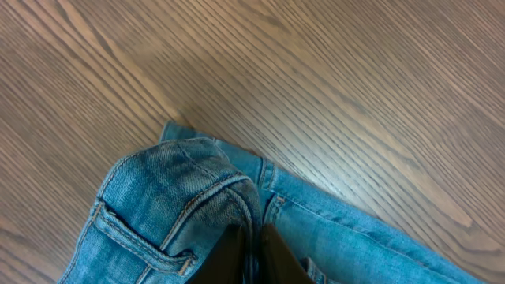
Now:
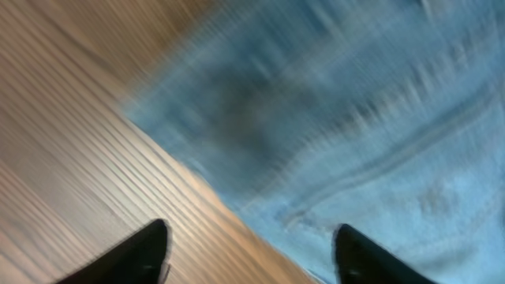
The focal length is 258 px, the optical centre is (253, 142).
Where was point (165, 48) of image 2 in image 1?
[72, 213]
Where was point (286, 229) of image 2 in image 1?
out of view
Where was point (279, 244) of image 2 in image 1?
out of view
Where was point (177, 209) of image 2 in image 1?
out of view
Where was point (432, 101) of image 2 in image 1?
[307, 207]
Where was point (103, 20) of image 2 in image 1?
[18, 202]
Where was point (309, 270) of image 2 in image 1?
out of view
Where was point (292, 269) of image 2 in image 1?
out of view
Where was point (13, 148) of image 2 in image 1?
out of view
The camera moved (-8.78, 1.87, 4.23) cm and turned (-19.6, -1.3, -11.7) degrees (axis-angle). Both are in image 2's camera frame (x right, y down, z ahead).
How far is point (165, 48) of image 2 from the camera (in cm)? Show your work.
In image 1: (72, 213)
Lens distortion: small
Corrected for the turn = (72, 213) rotated by (19.6, 1.3, 11.7) degrees = (81, 87)
Parallax in x = 81 - 165 = -84 px
Pixels from centre = 81 - 253 = -172 px
Depth = (focal length * move right - pixels from centre * move ahead) / parallax = (258 * (-8.78) - (-172) * 4.23) / (-84) = (-2265.24 - (-727.56)) / (-84) = -1537.68 / (-84) = 18.3 cm
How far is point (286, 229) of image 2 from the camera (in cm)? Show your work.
In image 1: out of view, so can't triangulate
Depth ≈ 22.6 cm
